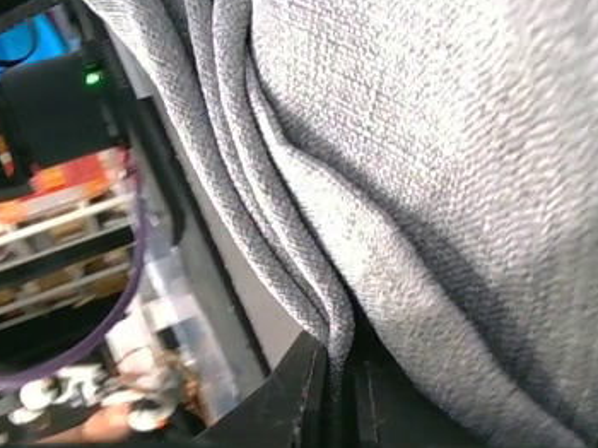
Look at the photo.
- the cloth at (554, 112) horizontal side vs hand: right
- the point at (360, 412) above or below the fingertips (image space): below
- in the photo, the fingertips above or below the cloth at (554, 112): below
